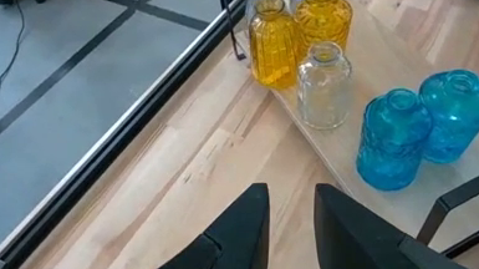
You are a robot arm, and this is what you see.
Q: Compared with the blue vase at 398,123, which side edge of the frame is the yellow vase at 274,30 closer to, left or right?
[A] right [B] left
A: B
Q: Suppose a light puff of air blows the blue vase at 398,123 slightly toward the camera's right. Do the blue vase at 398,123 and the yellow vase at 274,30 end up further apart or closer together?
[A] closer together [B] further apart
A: B
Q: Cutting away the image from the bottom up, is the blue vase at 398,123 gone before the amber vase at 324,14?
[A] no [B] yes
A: B
